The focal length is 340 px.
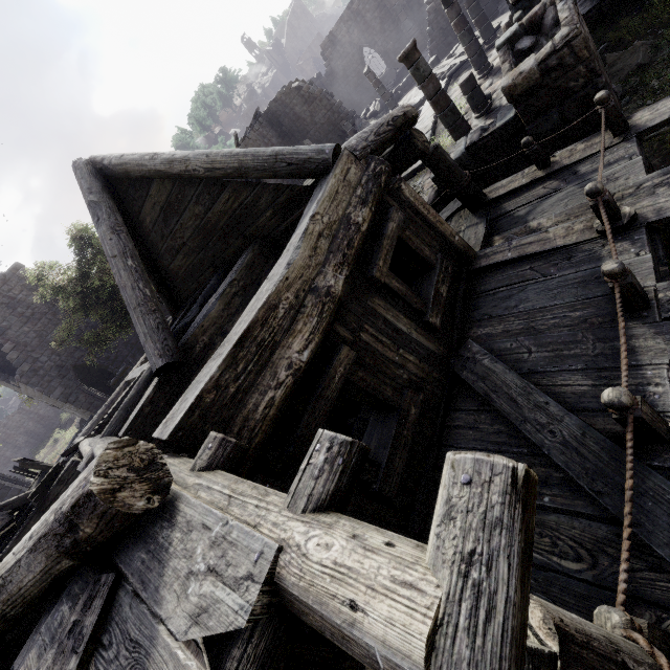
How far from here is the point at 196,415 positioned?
112 inches

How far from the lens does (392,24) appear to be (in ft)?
95.6

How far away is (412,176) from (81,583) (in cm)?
1576

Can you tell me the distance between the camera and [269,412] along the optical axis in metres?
3.14

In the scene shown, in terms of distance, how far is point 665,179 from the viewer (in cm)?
459

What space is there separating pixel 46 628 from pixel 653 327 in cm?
560

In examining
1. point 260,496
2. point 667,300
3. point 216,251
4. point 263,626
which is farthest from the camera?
point 216,251

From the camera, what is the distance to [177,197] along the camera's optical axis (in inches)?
254

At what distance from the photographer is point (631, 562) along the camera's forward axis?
264 cm

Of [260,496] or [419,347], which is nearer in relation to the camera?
[260,496]

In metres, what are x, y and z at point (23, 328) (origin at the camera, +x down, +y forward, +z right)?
(-0.40, 19.59, -18.22)

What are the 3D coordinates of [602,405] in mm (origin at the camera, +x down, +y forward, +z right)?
(721, 3418, 2729)

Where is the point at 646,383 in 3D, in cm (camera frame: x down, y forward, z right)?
(47, 327, 304)

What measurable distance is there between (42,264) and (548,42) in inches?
769

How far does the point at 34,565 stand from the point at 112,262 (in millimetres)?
4622

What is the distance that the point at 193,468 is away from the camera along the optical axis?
90.4 inches

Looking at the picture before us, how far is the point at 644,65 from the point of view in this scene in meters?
8.78

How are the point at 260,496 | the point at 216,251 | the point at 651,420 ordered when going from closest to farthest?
the point at 260,496 < the point at 651,420 < the point at 216,251

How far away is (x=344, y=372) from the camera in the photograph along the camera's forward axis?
12.5 feet

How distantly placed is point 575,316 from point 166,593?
191 inches

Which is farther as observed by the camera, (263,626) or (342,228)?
(342,228)

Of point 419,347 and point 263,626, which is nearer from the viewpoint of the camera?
point 263,626

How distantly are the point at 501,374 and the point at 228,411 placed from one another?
11.0 ft
